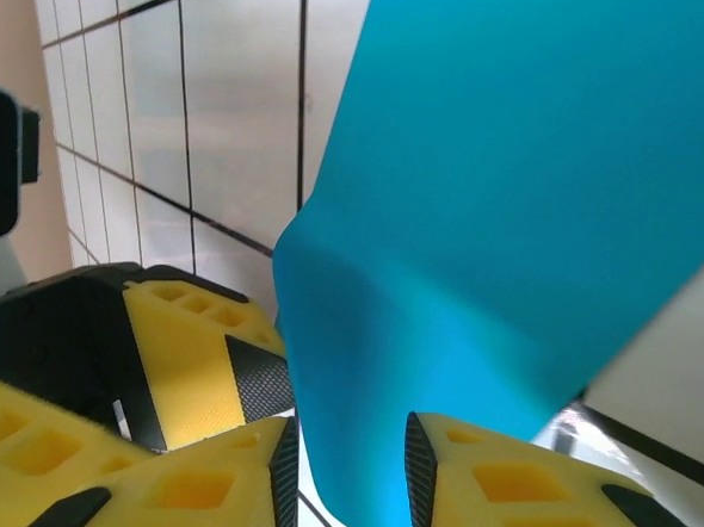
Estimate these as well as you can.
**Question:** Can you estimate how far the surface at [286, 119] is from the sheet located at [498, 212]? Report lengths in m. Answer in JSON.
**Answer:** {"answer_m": 0.086}

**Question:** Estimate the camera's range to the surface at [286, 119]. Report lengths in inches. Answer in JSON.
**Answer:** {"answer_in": 6.2}

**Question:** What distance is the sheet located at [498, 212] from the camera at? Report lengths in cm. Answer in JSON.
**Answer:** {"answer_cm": 10.2}

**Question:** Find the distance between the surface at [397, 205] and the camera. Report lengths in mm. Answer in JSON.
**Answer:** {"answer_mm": 124}

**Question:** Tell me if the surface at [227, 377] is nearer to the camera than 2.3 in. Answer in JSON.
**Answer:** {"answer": false}

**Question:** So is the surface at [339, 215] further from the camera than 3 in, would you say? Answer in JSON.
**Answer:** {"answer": true}

